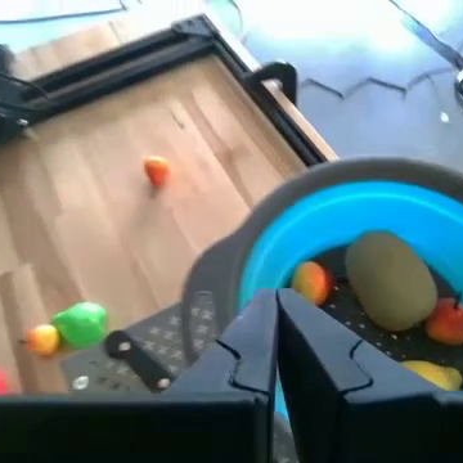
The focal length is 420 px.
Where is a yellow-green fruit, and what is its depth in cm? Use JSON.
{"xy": [443, 374], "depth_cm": 25.0}
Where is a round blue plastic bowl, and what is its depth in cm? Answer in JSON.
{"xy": [459, 243], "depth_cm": 28.3}
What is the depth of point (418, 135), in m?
1.673
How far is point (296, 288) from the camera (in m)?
0.299
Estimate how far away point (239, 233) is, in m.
0.254
